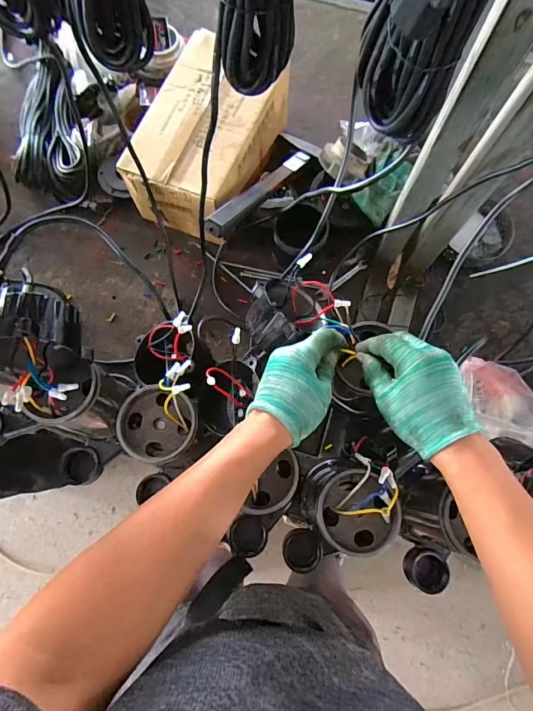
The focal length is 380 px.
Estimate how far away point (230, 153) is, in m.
0.609
